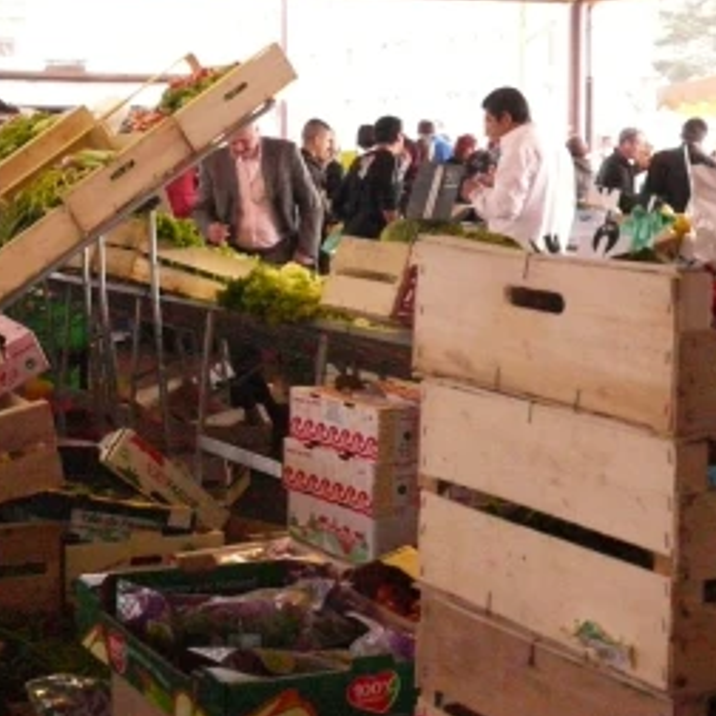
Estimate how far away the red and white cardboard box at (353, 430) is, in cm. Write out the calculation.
Endpoints: (287, 417), (419, 433)
Actual span ≈ 39.6 cm
Apparent span = sqrt((419 - 287)^2 + (433 - 417)^2) = 133 px
Focal length ≈ 1870 px
Distance = focal length * actual span / apparent span = 1870 * 39.6 / 133 = 556.8 cm
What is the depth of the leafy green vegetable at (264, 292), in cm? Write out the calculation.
Endpoints: (219, 293), (322, 295)
Actual span ≈ 37.9 cm
Apparent span = sqrt((322 - 219)^2 + (295 - 293)^2) = 103 px
Distance = focal length * actual span / apparent span = 1870 * 37.9 / 103 = 688.1 cm
